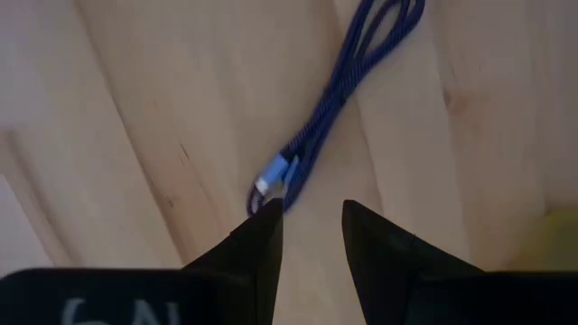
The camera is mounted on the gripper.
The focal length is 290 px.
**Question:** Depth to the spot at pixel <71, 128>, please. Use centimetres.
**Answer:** 17.9 centimetres

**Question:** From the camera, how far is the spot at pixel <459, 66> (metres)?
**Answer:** 0.163 metres

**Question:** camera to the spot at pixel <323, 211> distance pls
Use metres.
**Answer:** 0.185 metres

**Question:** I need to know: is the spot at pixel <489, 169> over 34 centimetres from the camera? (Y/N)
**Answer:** N

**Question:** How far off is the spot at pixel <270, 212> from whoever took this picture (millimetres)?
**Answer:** 91 millimetres

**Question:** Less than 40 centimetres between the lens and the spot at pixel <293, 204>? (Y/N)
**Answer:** Y

